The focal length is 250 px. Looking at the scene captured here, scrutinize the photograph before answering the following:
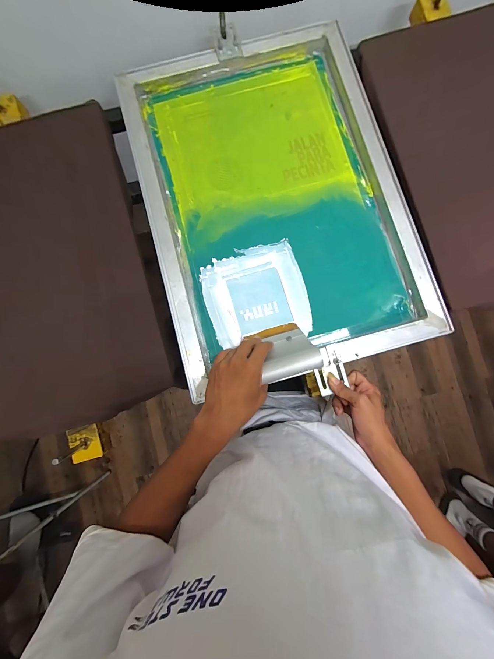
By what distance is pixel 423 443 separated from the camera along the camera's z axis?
1.306 m

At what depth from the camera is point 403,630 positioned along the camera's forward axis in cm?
14.3

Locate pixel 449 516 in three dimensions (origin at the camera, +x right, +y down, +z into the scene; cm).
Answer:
(98.5, 90.8, 122.5)

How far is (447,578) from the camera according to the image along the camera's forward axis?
169mm

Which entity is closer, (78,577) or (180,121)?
(78,577)

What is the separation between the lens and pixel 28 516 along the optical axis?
1146 mm

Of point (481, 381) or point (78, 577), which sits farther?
point (481, 381)

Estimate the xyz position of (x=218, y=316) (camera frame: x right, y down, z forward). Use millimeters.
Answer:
(-53, -25, 470)

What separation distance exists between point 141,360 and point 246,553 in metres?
0.467

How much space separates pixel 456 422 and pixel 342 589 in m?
1.559

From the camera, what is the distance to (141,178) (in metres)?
0.482

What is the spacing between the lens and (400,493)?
1.138 feet

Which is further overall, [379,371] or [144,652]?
[379,371]

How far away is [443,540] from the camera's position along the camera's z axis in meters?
0.315

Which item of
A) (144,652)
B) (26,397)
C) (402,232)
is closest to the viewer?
(144,652)

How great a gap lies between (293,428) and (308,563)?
0.683 feet

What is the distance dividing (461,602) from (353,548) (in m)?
0.063

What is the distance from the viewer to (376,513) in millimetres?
219

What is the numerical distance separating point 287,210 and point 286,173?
7.8 centimetres

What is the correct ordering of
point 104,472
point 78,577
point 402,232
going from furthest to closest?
point 104,472
point 402,232
point 78,577

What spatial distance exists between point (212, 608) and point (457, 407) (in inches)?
63.10

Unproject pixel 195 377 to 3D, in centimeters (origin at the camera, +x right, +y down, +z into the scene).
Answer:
(-8.8, 8.2, 43.3)

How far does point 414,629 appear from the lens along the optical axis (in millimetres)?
143
